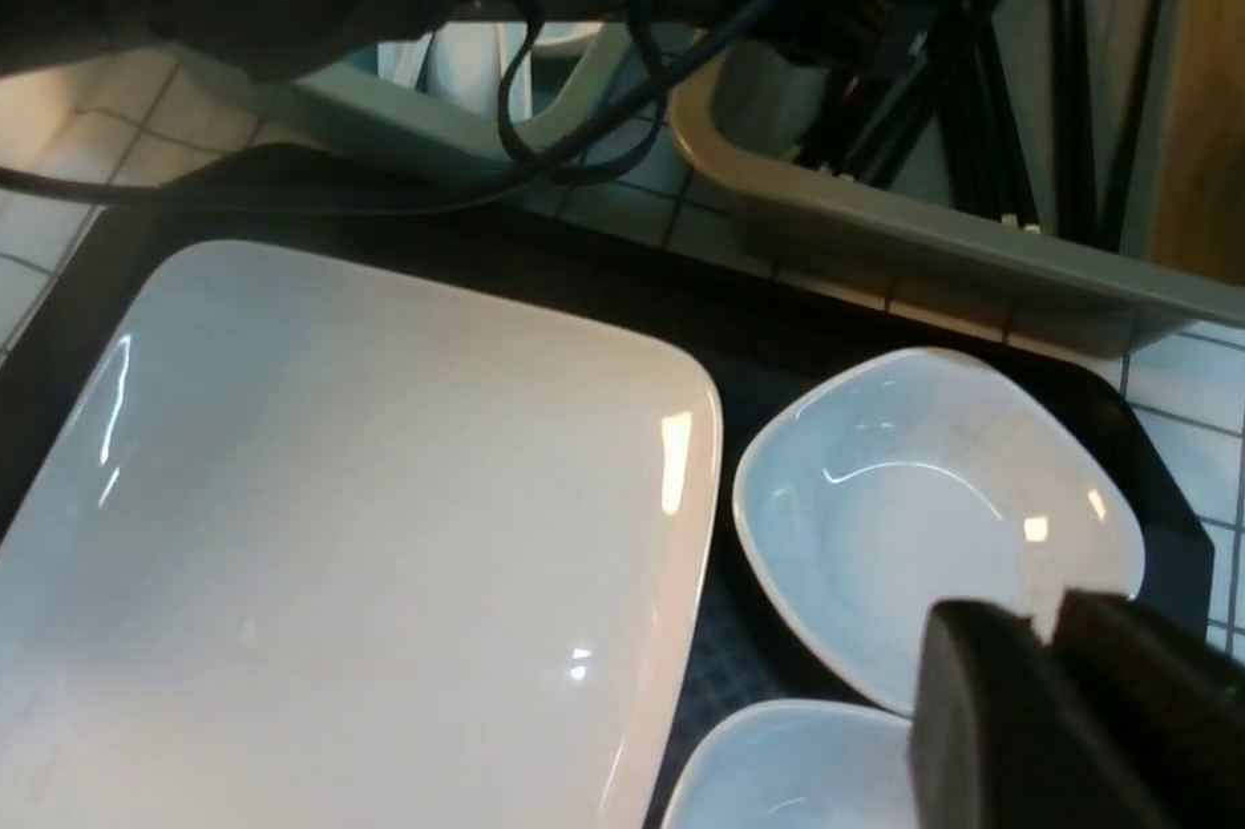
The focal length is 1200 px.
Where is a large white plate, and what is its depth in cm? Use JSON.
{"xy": [332, 614], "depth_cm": 43.0}
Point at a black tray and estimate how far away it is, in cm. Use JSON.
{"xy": [769, 335], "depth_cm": 48.7}
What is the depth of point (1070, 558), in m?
0.427
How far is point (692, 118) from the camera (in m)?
0.433
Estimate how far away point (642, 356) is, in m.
0.465
